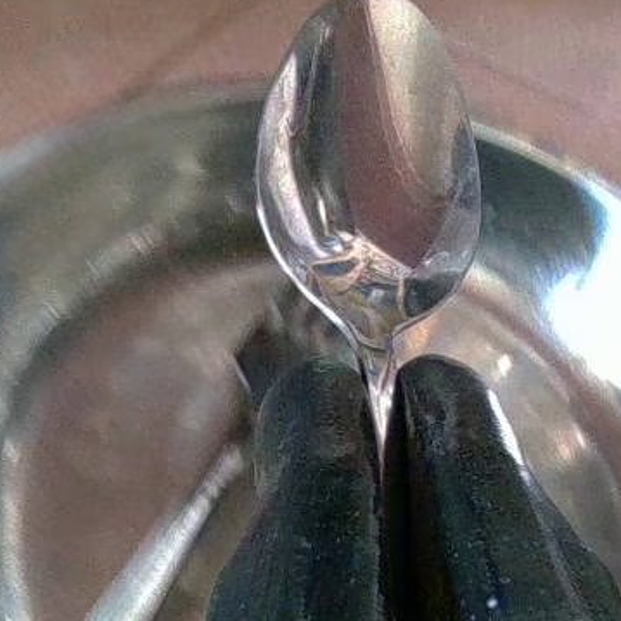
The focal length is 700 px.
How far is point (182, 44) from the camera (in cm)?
20.7
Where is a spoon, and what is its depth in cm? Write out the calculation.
Position in the image: (339, 97)
Edge pixels: (262, 228), (480, 212)
Apparent span = √((480 − 262)² + (228 − 212)²) = 219 px
Real span ≈ 3.8 cm
Distance from the camera = focal length × real span / apparent span = 700 × 3.8 / 219 = 12.1 cm
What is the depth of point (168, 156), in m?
0.168
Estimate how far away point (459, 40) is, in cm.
24.1
